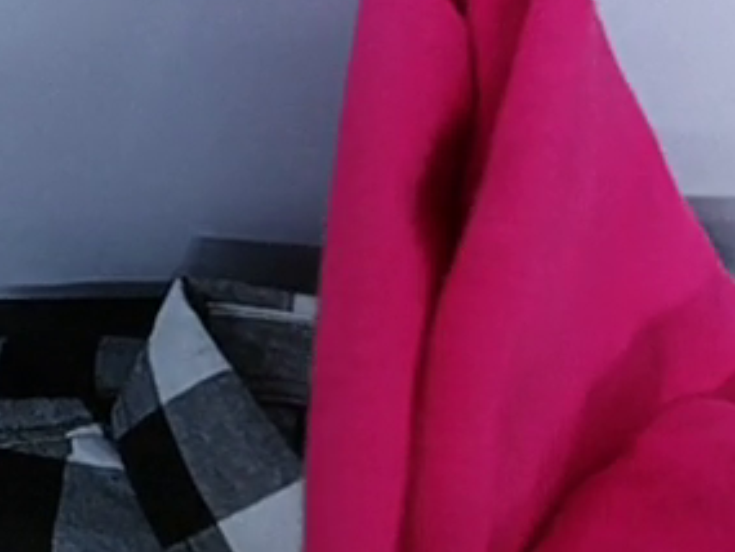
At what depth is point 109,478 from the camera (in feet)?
0.815

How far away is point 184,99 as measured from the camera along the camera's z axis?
226 mm

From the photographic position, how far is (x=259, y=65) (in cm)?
21.3

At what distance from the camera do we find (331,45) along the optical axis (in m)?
0.206

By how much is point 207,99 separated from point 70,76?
36 millimetres

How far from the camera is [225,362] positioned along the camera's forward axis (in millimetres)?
246

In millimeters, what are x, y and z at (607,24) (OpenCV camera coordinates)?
(56, -58, 195)

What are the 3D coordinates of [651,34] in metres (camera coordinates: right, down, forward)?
(0.067, -0.057, 0.197)

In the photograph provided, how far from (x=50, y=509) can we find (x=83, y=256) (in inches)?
3.86

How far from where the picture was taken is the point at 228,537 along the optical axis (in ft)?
0.761

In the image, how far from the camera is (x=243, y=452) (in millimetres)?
234

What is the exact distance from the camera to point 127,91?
22.2 centimetres

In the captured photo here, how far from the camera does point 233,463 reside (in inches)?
9.21

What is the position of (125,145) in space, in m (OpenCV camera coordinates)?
(-0.069, -0.037, 0.244)
